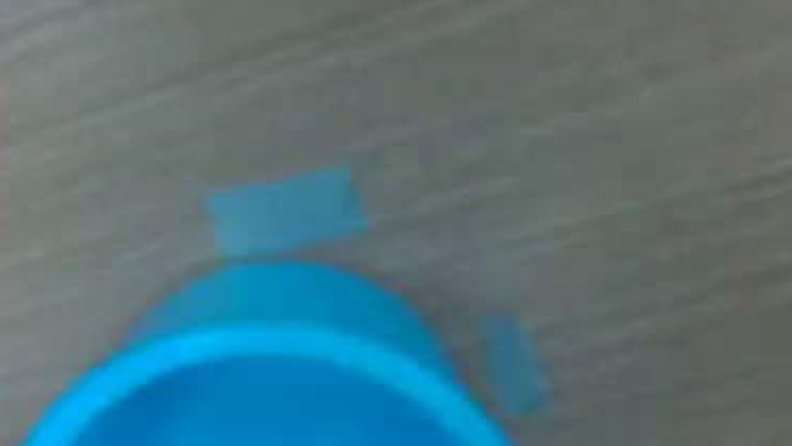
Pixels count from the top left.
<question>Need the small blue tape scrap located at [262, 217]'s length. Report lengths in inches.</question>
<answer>1.3 in</answer>
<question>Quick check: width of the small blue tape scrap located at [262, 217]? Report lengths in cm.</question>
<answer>1.5 cm</answer>
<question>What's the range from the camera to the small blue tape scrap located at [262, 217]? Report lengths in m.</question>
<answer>0.291 m</answer>
